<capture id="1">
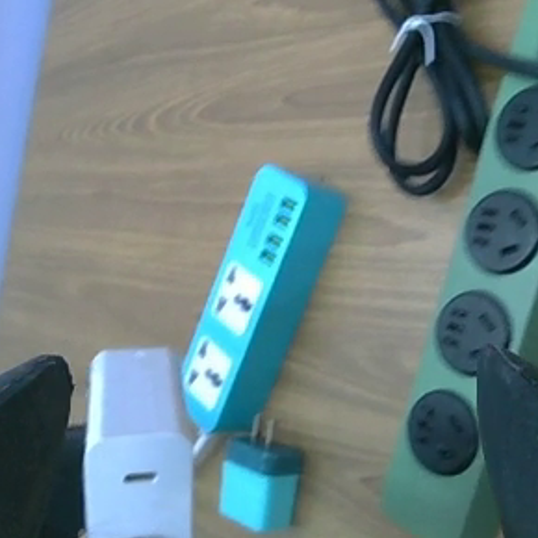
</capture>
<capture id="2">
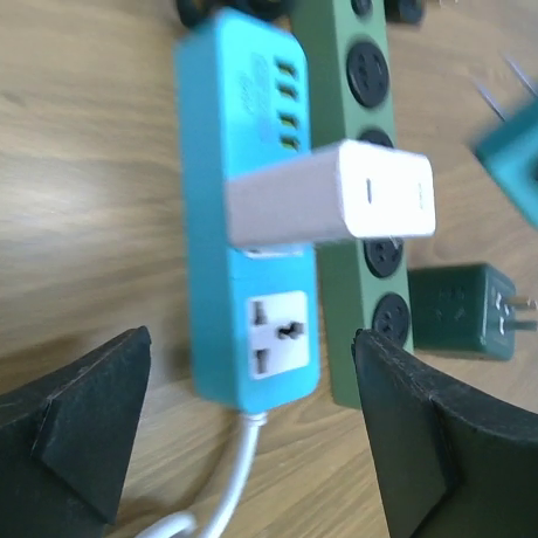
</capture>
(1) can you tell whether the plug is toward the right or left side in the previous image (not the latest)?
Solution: Left
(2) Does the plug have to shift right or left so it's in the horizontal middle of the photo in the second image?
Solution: Left
